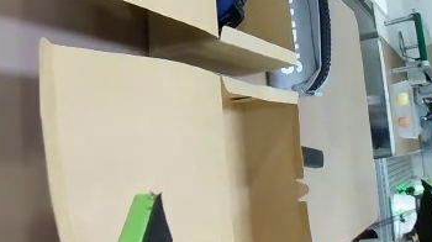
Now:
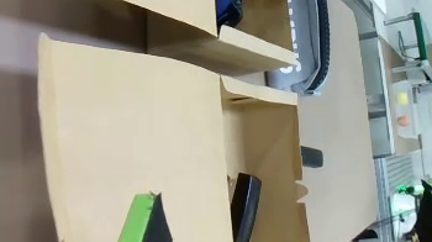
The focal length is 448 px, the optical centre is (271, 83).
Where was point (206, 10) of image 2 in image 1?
[207, 11]
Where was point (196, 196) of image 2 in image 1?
[197, 198]
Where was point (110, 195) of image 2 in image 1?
[111, 197]
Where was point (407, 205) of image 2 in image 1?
[408, 205]
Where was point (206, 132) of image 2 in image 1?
[207, 133]
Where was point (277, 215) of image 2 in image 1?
[277, 216]
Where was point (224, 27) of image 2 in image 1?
[225, 28]
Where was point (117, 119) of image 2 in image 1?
[119, 120]
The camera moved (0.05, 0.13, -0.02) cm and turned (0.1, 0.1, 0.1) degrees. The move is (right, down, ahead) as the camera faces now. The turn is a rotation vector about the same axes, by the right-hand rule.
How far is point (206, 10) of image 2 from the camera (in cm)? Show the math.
In image 1: (207, 11)
Lens distortion: small
With the camera's turn undone = (207, 11) rotated by (-0.1, -0.1, -0.1) degrees = (206, 12)
Disparity in y = 12 - 10 = 2 px, too small to triangulate
Depth by eye: about 38.6 cm
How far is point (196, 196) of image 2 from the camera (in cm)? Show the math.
In image 1: (197, 198)
Lens distortion: small
With the camera's turn undone = (197, 198) rotated by (-0.1, -0.1, -0.1) degrees = (196, 199)
Disparity in y = 199 - 196 = 3 px, too small to triangulate
Depth by eye: about 32.0 cm
